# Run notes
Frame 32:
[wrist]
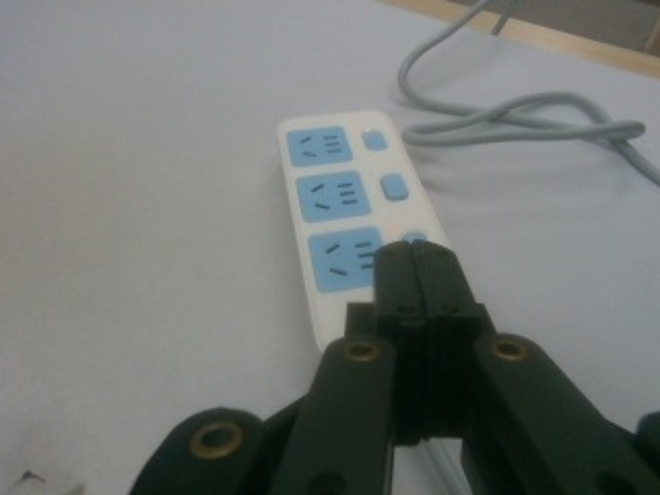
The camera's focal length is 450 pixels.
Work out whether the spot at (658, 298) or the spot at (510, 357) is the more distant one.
spot at (658, 298)
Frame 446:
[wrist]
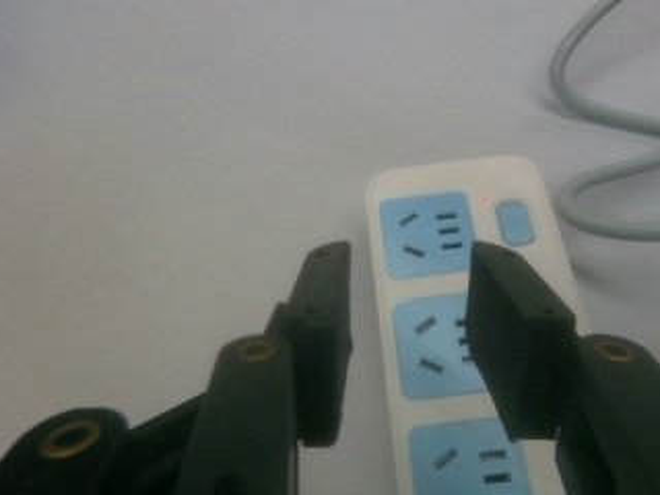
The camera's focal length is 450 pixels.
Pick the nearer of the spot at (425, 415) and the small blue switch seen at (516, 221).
spot at (425, 415)
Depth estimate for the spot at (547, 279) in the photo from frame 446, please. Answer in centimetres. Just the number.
15.2
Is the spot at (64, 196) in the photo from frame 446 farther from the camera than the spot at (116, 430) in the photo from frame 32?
yep
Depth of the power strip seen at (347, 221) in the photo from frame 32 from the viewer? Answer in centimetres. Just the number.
21.9
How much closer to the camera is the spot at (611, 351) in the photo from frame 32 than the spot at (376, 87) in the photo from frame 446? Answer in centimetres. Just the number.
3.5
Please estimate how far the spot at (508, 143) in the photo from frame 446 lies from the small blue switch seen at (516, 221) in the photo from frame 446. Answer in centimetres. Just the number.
6.6
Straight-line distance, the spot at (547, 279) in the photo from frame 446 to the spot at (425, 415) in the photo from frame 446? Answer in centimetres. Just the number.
6.4
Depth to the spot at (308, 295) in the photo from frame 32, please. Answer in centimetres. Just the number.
19.4
